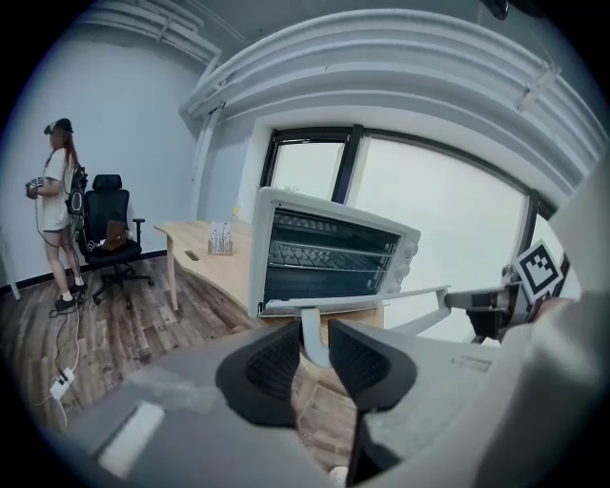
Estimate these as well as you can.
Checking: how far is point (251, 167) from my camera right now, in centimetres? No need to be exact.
Around 126 cm
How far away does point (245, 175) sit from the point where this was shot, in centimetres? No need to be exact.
Around 125 cm
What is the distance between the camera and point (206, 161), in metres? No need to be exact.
Around 1.36 m
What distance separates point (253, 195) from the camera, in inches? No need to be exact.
Around 55 in
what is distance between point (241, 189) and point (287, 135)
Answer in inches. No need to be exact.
Around 29 in
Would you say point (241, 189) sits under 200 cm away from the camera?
Yes
